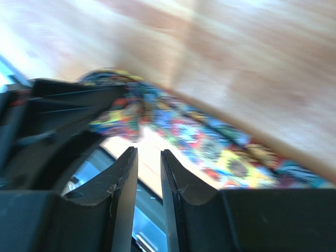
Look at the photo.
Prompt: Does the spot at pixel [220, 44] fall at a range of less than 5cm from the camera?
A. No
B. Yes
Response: A

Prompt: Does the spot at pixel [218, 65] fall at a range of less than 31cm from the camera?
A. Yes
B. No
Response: A

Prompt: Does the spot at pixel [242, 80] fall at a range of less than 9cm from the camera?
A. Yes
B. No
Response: B

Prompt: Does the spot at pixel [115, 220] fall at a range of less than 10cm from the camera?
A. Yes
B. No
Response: A

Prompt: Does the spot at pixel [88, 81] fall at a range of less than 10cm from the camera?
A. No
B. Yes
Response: A

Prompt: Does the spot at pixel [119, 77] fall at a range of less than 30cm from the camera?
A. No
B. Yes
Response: B

